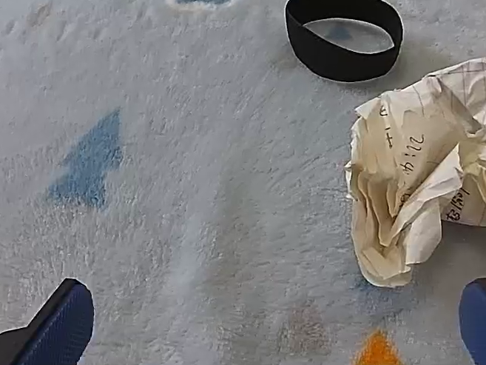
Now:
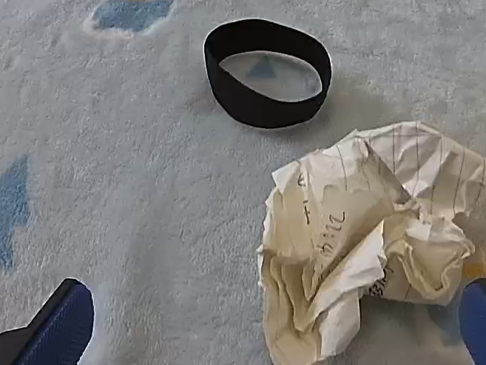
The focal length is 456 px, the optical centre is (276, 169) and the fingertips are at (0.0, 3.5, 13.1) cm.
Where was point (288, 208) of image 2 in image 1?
[372, 132]
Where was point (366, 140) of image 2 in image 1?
[438, 77]
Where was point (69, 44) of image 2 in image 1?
[154, 17]
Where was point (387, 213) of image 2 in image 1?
[462, 138]
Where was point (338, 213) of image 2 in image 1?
[417, 135]
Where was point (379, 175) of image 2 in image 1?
[452, 108]
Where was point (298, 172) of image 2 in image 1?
[379, 104]
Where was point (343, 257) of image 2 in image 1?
[423, 179]
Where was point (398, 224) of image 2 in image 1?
[471, 151]
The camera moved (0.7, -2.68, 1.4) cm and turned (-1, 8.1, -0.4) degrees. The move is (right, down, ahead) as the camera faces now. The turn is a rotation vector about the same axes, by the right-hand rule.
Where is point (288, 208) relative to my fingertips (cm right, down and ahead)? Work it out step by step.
Same point in image 1: (372, 132)
Lens distortion: small
With the camera's turn undone = (372, 132) rotated by (1, -8.1, 0.4) degrees = (307, 125)
Parallax in y = 125 - 208 = -83 px
Pixels from centre = 125 - 169 = -44 px
Depth = (focal length × move down - pixels from centre × move ahead) / parallax = (456 × (-2.68) - (-44) × 1.4) / (-83) = (-1222.08 - (-61.6)) / (-83) = -1160.48 / (-83) = 14.0 cm
Right of the camera = (x - centre x) × depth / focal length = (288 - 276) × 14.0 / 456 = 0.4 cm
Down from the camera = (y - centre y) × depth / focal length = (208 - 169) × 14.0 / 456 = 1.2 cm
From the fingertips = (right, down, depth) - fingertips = (0.4, 1.2, 14.0) - (0.0, 3.5, 13.1) = (0.4, -2.3, 0.9) cm
Is that point where the fingertips would close? no
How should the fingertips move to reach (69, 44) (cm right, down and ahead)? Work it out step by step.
Same point in image 1: (154, 17)
Lens distortion: significant, but it mostly cancels in the depth
With the camera's turn undone = (154, 17) rotated by (1, -8.1, 0.4) degrees = (82, -1)
Parallax in y = -1 - 44 = -45 px
Pixels from centre = -1 - 169 = -170 px
Depth = (focal length × move down - pixels from centre × move ahead) / parallax = (456 × (-2.68) - (-170) × 1.4) / (-45) = (-1222.08 - (-238)) / (-45) = -984.08 / (-45) = 21.9 cm
Right of the camera ≈ -11.1 cm
Down from the camera ≈ -6.6 cm
From the fingertips = (right, down, depth) - fingertips = (-11.1, -6.6, 21.9) - (0.0, 3.5, 13.1) = (-11.1, -10.1, 8.8) cm
Is that point where the fingertips would close? no
